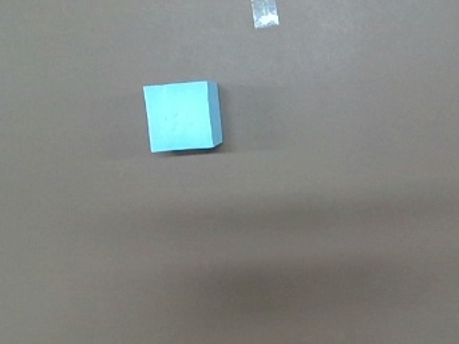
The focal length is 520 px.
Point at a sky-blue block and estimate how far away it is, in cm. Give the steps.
Pixel: (184, 111)
Edge pixels: (180, 84), (186, 149)
Size in pixels = √((186 - 180)² + (149 - 84)²) = 65 px
True size ≈ 5.9 cm
Distance from the camera = focal length × true size / size in pixels = 520 × 5.9 / 65 = 47.2 cm
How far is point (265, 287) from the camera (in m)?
0.554
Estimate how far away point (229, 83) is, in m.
0.519
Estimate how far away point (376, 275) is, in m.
0.546
